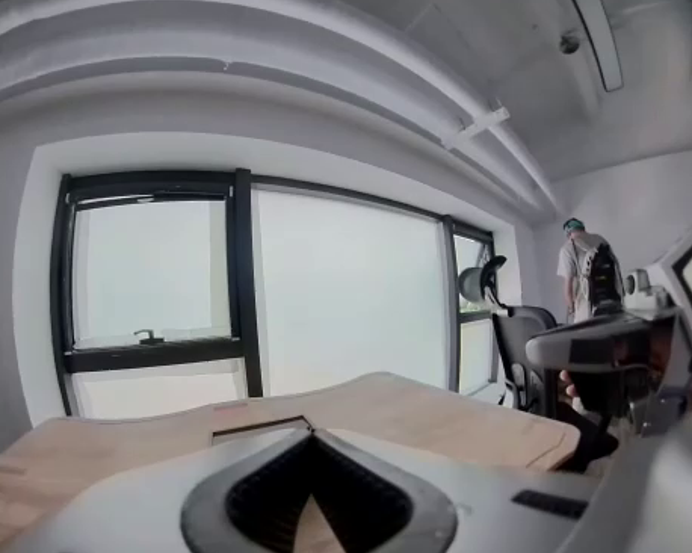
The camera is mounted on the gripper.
1. Going by depth from the camera, is the surface at (251, 376) the nearer one relative to the surface at (466, 444)? Write 1 for yes and 0 for no.
0
2. please estimate depth for the surface at (207, 401)
The surface at (207, 401) is at a depth of 869 millimetres.
3. Find out if the surface at (228, 271) is farther than 1500 millimetres from the camera
Write 1 for yes and 0 for no.
0
